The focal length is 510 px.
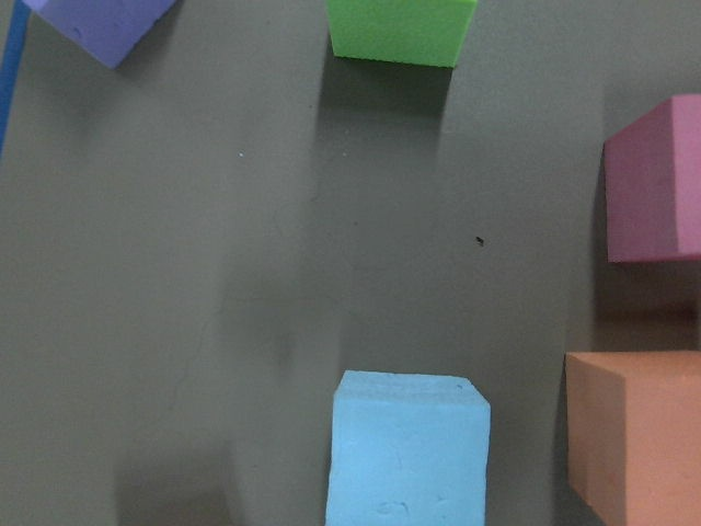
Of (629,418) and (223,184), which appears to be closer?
(629,418)

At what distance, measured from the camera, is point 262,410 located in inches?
9.79

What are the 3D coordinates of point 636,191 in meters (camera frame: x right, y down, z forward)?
(0.119, -0.029, 0.210)

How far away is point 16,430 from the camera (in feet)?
0.837

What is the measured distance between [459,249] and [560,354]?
0.226 ft

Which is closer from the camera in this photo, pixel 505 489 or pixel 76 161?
pixel 505 489

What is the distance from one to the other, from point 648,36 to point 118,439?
1.078 feet

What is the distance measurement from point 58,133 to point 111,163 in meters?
0.033

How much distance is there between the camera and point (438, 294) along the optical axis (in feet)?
0.806

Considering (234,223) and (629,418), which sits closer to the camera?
(629,418)

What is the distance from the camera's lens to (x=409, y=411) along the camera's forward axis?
190mm

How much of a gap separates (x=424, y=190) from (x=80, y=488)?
0.745 feet

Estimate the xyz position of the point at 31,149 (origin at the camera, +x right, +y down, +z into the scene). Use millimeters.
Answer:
(-166, -58, 262)

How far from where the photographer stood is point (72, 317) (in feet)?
0.841

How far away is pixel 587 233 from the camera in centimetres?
24.2

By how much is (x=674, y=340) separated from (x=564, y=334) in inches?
1.99

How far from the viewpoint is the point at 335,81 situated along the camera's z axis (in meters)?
0.254

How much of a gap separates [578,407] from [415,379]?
73mm

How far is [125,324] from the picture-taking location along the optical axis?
10.03 inches

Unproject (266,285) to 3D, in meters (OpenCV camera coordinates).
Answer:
(-0.042, 0.012, 0.251)

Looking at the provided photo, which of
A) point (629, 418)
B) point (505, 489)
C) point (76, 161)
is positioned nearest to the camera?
point (629, 418)

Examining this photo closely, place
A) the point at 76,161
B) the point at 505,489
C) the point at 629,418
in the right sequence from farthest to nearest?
the point at 76,161
the point at 505,489
the point at 629,418

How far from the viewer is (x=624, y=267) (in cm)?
24.0
